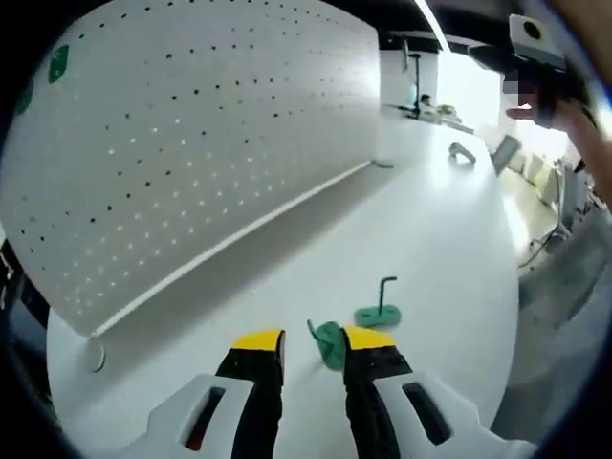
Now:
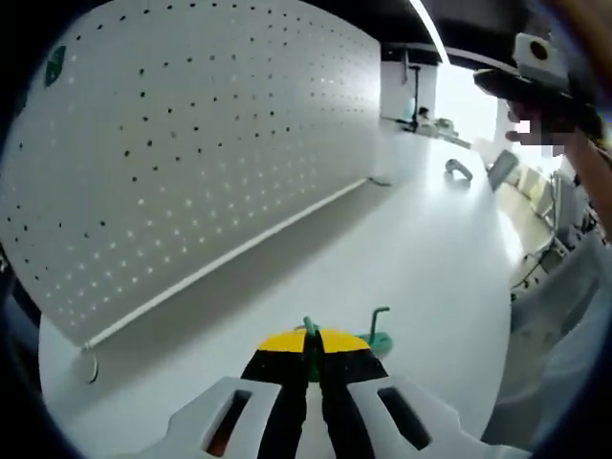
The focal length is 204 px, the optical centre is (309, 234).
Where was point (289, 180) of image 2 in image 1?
[288, 163]
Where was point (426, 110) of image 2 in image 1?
[427, 97]
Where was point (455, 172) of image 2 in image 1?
[459, 156]
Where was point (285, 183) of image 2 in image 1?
[284, 166]
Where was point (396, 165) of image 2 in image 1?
[398, 150]
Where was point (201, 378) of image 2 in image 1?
[200, 363]
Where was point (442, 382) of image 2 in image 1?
[449, 367]
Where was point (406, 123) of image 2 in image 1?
[409, 110]
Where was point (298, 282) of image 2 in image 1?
[299, 264]
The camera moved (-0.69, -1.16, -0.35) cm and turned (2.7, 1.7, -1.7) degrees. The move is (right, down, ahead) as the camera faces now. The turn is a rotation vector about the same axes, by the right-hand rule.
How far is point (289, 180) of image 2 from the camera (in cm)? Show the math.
In image 1: (288, 163)
Lens distortion: small
With the camera's turn undone = (288, 163) rotated by (-2.7, -1.7, 1.7) degrees = (284, 173)
Parallax in y = 173 - 180 = -7 px, too small to triangulate
Estimated depth ≈ 29.9 cm
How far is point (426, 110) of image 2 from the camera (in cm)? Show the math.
In image 1: (427, 97)
Lens distortion: too large to triangulate
Estimated depth ≈ 337.6 cm
